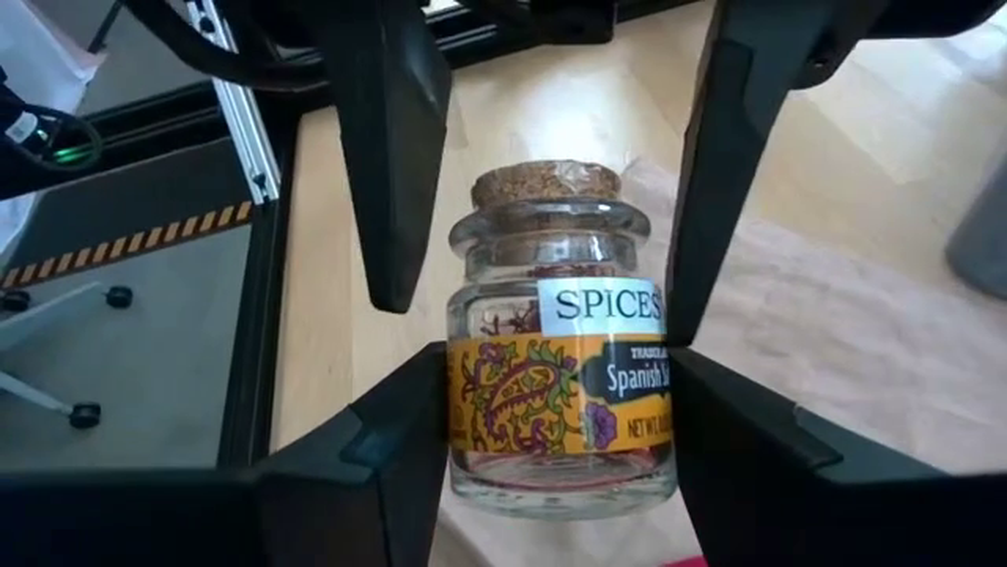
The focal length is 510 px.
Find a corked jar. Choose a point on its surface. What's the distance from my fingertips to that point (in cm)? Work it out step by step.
Where the fingertips would meet: pixel (552, 368), depth ≈ 10.9 cm
Corked jar: pixel (557, 353), depth ≈ 8.0 cm
Forward = object depth − fingertip depth = 8.0 − 10.9 = -2.9 cm
Right of the fingertips ≈ -0.2 cm
Down from the fingertips ≈ -0.7 cm
Total distance = √(forward² + right² + down²) = √((-2.9)² + (-0.2)² + (-0.7)²) = 3.0 cm
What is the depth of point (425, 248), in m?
0.114
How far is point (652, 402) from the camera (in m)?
0.083
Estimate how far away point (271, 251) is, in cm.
34.9
